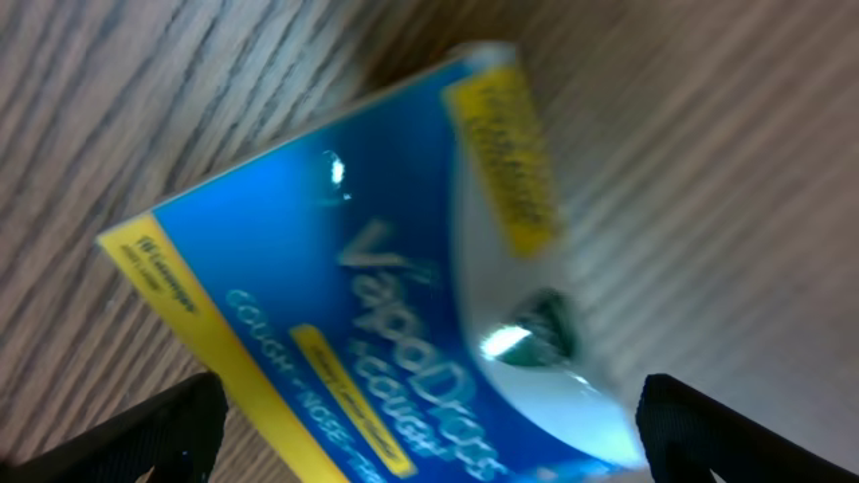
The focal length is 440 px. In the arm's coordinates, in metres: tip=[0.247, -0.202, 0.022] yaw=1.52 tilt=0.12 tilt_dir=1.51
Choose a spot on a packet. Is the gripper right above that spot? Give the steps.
Packet: pixel (346, 270)
Going straight down, the gripper lands at: (424, 394)
Error right in the picture ≈ -0.015 m
Error up in the picture ≈ 0.032 m
Picture right, in the arm's axes = (cos(yaw), sin(yaw)) = (cos(1.52), sin(1.52)) = (0.051, 0.999)
Picture up, in the arm's axes = (-sin(yaw), cos(yaw)) = (-0.999, 0.051)
Move = error right * picture right + error up * picture up = -0.015 * (0.051, 0.999) + 0.032 * (-0.999, 0.051) = (-0.033, -0.013) m
Goal = tip + move = (0.247, -0.202) + (-0.033, -0.013) = (0.214, -0.215) m
Distance to move = sqrt((-0.033)^2 + (-0.013)^2) = 0.035 m
Lined up (within 0.02 m)? 0.035 >= 0.02, so no
